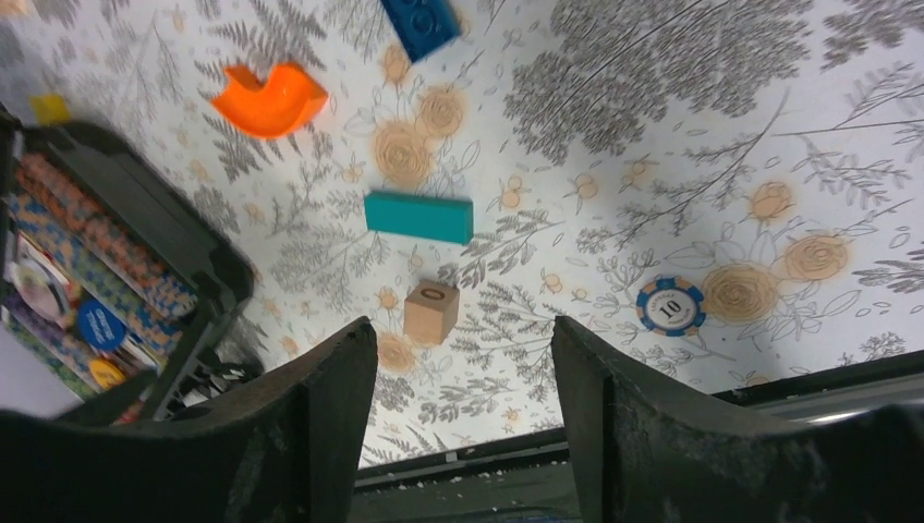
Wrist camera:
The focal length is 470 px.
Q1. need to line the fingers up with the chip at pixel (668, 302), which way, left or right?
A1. right

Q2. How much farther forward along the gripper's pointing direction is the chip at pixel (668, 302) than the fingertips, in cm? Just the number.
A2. 8.4

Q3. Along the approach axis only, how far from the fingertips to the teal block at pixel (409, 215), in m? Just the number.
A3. 0.146

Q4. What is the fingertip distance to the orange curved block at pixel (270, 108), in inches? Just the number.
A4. 9.6

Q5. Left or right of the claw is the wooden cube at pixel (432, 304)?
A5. left

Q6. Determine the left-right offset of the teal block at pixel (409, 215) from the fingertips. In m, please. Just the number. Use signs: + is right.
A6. -0.037

